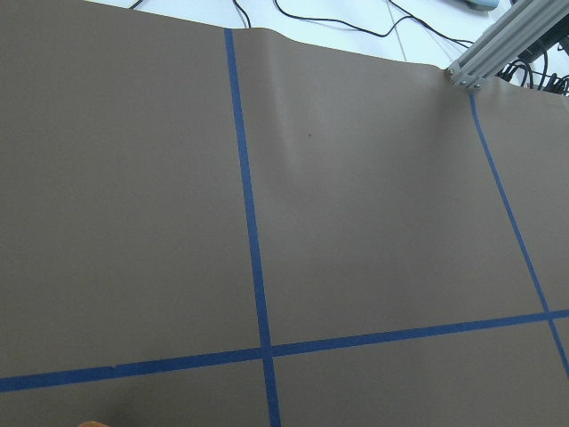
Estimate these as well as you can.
Which one's nearer, the spot at pixel (x=11, y=356) or the spot at pixel (x=457, y=305)? the spot at pixel (x=11, y=356)
Of the two, the spot at pixel (x=160, y=335) and the spot at pixel (x=484, y=389), which is closest to the camera? the spot at pixel (x=160, y=335)
Estimate how far from the lens the spot at pixel (x=460, y=344) is. 0.474 meters
Can you tell how far the spot at pixel (x=453, y=49) is from the camera? 0.903 meters
